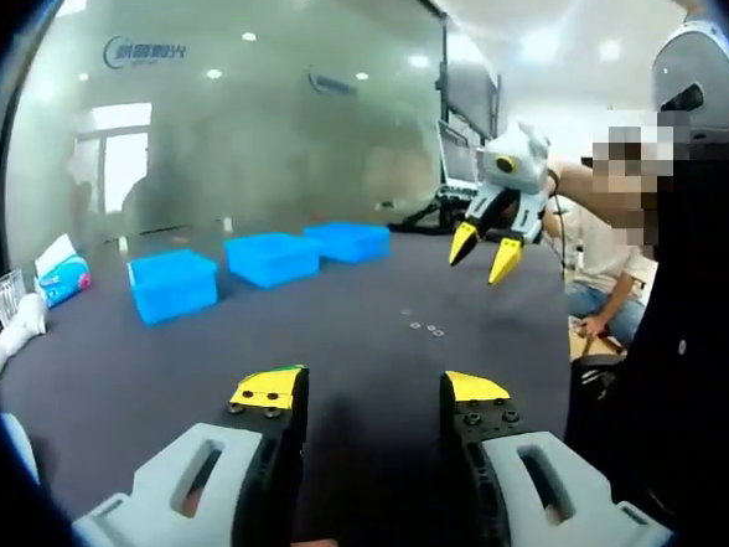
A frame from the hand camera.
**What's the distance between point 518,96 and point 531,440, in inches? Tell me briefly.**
The Euclidean distance from point 518,96 to point 531,440 measures 121.6 in.

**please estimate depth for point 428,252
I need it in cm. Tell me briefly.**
The estimated depth of point 428,252 from the camera is 57.6 cm.

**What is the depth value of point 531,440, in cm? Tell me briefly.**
In this image, the depth of point 531,440 is roughly 5.1 cm.

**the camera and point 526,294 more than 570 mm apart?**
no

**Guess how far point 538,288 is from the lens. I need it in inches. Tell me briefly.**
Relative to the camera, point 538,288 sits at a depth of 13.6 in.

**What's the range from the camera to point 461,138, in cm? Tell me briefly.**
The distance between the lens and point 461,138 is 94.7 cm.

